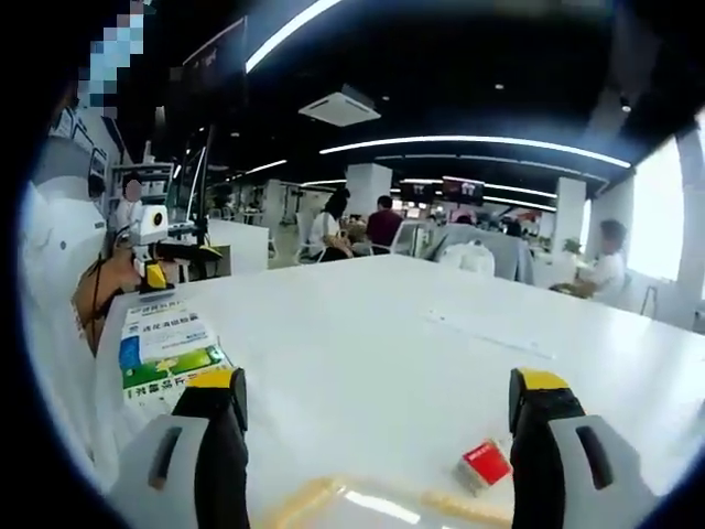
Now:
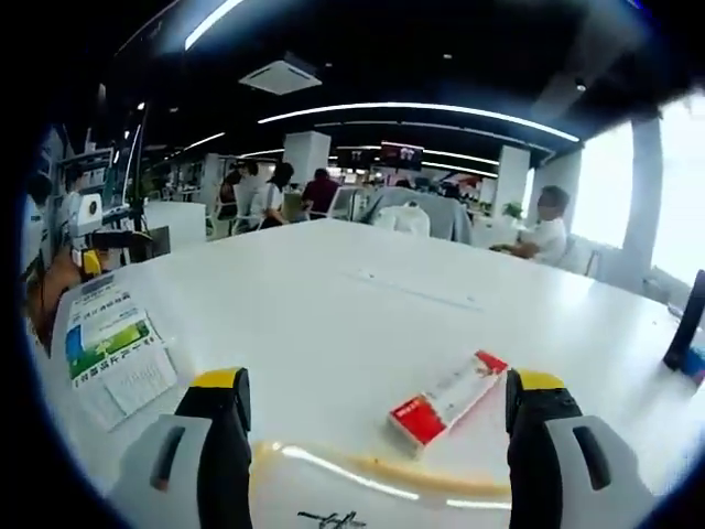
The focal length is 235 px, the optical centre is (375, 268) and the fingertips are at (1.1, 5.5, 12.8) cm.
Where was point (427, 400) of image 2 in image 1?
[497, 445]
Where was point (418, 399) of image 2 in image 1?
[488, 444]
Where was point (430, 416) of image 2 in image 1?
[498, 459]
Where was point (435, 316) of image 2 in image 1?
[502, 362]
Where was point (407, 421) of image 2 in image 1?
[476, 464]
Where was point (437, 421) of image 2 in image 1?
[505, 464]
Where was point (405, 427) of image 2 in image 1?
[475, 469]
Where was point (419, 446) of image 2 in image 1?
[484, 486]
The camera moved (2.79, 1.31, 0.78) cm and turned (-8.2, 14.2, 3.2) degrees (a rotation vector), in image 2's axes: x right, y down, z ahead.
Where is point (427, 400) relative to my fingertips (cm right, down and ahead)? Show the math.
Match in image 1: (497, 445)
Lens distortion: too large to triangulate
Depth by eye ≈ 17.3 cm
Right of the camera ≈ 4.4 cm
Down from the camera ≈ 11.2 cm
Offset = (right, down, depth) - fingertips = (4.4, 11.2, 17.3) - (1.1, 5.5, 12.8) = (3.3, 5.7, 4.5) cm
Is that point where the fingertips would close? no
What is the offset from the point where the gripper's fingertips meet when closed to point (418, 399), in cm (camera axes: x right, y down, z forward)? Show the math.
Match in image 1: (488, 444)
Lens distortion: too large to triangulate
Depth by eye ≈ 17.3 cm
Right of the camera ≈ 3.6 cm
Down from the camera ≈ 11.1 cm
Offset = (right, down, depth) - fingertips = (3.6, 11.1, 17.3) - (1.1, 5.5, 12.8) = (2.5, 5.6, 4.5) cm
Is that point where the fingertips would close? no
